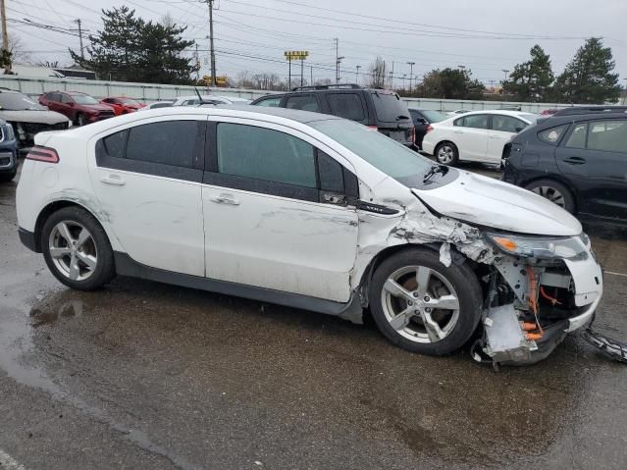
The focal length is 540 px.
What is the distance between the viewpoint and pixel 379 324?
12.4 ft

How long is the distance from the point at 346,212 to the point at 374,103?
6.36m

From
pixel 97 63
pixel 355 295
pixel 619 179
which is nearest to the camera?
pixel 355 295

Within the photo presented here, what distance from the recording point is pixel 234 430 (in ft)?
9.37

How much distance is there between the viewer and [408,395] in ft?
10.5

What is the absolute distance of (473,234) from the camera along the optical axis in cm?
344

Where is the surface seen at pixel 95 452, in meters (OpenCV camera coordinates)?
(-1.07, 1.07, 2.65)

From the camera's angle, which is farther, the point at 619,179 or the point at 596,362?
the point at 619,179

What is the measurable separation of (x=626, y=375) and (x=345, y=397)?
1859 millimetres

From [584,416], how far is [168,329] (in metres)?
2.83

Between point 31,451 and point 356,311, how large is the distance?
2.09 metres

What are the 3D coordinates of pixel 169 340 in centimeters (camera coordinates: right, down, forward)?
(-103, 76, 387)

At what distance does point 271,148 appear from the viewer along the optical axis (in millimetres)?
3954

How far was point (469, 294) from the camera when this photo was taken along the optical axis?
3.43m

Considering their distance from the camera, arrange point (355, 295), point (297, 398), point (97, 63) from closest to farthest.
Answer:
point (297, 398) < point (355, 295) < point (97, 63)

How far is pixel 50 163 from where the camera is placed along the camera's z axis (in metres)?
4.59

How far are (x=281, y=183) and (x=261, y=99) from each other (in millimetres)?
7100

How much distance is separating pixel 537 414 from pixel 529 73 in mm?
63318

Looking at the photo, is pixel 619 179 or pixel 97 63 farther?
pixel 97 63

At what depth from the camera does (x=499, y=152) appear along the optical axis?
43.6ft

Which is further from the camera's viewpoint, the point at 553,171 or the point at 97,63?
the point at 97,63

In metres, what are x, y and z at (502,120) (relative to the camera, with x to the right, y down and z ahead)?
(4.69, -2.84, 13.38)

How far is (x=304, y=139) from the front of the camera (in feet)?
12.7
